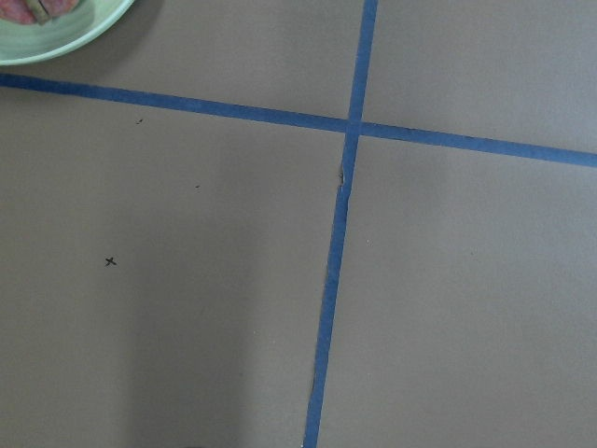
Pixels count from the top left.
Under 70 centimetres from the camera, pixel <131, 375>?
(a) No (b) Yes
b

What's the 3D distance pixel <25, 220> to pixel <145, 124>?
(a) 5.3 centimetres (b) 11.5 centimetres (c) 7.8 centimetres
b

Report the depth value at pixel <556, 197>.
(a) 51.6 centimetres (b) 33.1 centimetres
b

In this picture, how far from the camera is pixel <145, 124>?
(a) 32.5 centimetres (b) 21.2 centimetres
a

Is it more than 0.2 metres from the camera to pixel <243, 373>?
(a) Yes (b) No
a

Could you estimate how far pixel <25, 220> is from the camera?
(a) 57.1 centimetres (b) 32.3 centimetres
b

